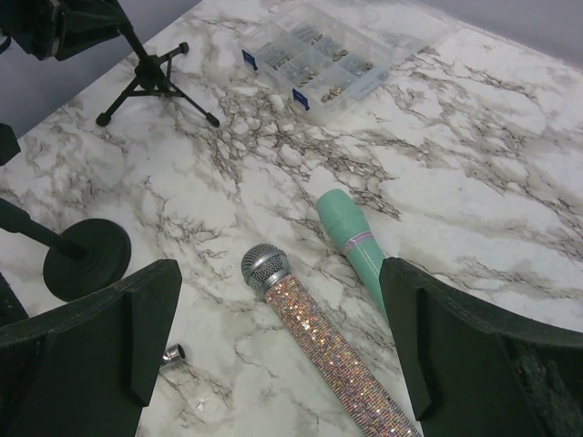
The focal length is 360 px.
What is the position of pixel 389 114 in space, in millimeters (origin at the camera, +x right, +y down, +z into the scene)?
(129, -144, 482)

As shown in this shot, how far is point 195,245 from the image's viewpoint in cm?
43.6

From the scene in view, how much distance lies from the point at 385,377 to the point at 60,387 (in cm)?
32.3

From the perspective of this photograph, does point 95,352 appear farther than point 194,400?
No

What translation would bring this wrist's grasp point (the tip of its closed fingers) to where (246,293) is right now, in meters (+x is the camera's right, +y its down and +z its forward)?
(-0.047, 0.062, 0.250)

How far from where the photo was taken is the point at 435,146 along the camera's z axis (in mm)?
449

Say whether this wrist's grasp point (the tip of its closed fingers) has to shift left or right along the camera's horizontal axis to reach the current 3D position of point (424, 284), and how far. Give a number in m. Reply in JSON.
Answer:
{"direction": "right", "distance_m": 0.045}

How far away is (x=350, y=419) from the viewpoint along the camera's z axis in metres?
0.330

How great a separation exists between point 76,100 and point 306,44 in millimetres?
394

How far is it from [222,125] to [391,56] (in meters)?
0.263

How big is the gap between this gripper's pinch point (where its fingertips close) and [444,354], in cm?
7.5

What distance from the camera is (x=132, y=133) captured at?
537mm

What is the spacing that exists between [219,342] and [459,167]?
1.126 ft

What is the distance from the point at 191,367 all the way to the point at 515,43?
0.605m

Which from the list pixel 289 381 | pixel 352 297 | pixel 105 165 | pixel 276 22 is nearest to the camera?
pixel 289 381

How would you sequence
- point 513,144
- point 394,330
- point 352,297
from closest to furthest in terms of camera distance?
point 394,330, point 352,297, point 513,144

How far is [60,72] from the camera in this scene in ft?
1.970

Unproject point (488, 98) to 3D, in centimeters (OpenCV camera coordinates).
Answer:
(25.8, -16.1, 46.9)

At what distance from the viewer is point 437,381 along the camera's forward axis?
0.094m

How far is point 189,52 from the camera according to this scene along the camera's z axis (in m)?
0.603

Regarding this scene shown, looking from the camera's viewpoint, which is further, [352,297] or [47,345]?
[352,297]

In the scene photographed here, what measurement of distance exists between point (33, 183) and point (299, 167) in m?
0.397

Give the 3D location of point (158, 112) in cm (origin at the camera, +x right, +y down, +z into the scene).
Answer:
(-21.0, -16.7, 54.9)

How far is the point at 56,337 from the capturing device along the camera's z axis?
0.072 metres

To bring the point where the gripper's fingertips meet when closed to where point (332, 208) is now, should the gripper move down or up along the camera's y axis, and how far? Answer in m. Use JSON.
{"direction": "up", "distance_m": 0.033}

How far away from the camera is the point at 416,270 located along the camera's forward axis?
122 mm

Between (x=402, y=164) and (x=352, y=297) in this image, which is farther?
(x=402, y=164)
